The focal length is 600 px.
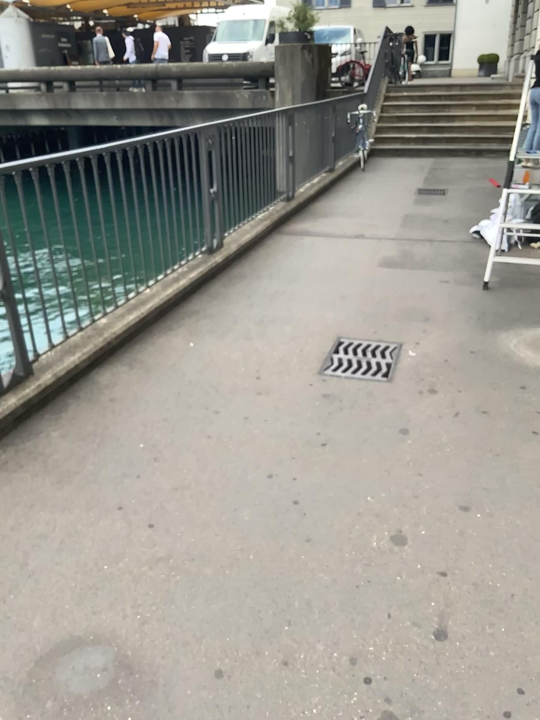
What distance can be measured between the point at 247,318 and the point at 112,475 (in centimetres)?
190

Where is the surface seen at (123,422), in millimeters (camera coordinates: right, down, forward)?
(-703, 338, 2930)

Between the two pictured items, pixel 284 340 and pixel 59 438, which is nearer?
pixel 59 438

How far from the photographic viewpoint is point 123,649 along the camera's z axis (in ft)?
5.72

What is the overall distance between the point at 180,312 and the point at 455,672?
3.14 metres

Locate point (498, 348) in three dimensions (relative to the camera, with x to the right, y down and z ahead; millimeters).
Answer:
(1372, -20, 3619)

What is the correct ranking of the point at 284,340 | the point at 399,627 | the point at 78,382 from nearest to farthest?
the point at 399,627
the point at 78,382
the point at 284,340

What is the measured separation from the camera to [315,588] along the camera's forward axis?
1.95 metres

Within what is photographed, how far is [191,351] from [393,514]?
182 centimetres

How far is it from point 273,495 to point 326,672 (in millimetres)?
808

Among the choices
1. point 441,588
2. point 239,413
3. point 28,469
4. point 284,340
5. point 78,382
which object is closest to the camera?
point 441,588

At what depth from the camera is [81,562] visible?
206cm

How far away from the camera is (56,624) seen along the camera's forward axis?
6.00 ft

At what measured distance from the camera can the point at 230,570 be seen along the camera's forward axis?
2.02m

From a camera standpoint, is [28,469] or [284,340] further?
[284,340]

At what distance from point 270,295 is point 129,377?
1.55 meters

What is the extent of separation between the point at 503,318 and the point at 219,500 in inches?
102

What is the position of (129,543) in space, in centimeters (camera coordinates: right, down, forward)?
(-50, 68, 215)

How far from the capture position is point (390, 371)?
3.42 metres

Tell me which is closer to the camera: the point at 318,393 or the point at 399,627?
the point at 399,627

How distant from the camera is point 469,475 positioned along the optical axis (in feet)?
8.07

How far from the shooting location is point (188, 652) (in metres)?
1.73

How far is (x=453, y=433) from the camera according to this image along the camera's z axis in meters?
2.77
